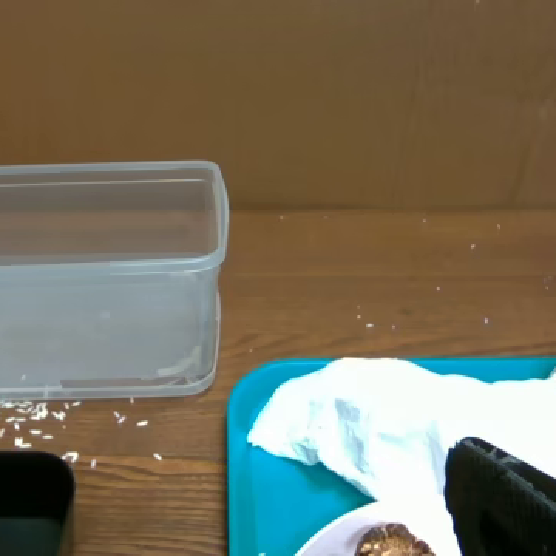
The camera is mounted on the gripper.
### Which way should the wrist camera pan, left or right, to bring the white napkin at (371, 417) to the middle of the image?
right

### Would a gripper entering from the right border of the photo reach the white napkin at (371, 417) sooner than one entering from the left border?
yes

